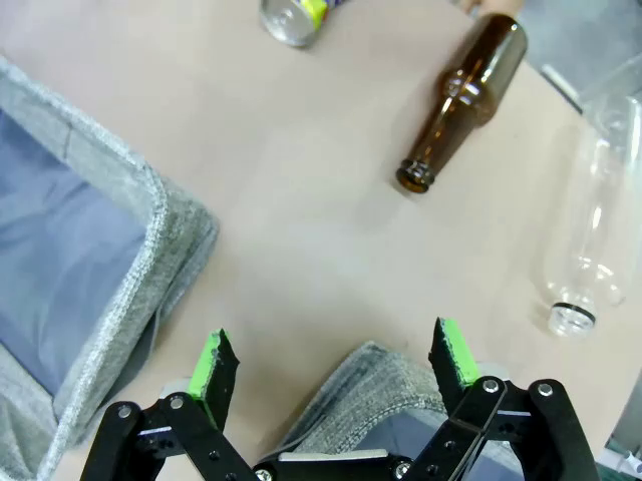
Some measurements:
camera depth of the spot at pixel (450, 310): 26.5 cm
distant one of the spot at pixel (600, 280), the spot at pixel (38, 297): the spot at pixel (600, 280)
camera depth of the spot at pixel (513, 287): 27.5 cm
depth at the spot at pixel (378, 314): 25.8 cm
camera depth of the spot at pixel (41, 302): 21.8 cm
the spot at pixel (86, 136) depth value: 15.2 cm
